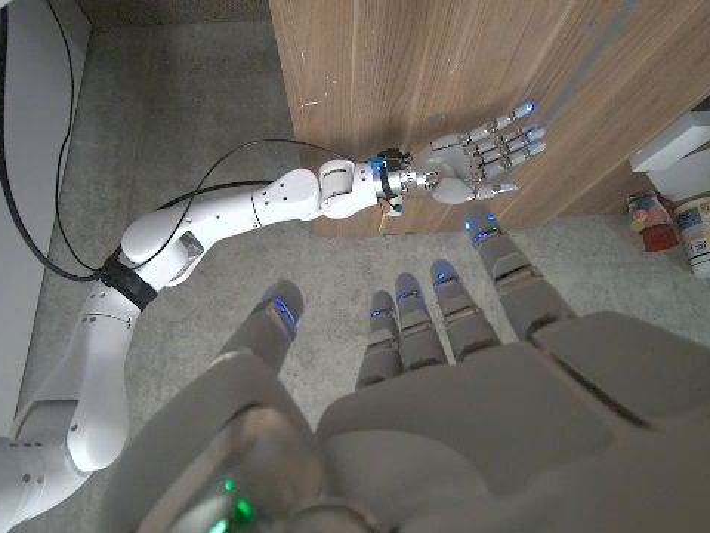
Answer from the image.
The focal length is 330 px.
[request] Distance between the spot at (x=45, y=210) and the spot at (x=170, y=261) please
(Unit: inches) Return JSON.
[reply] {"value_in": 35.0}
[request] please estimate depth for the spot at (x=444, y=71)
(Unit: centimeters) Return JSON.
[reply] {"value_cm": 53.4}
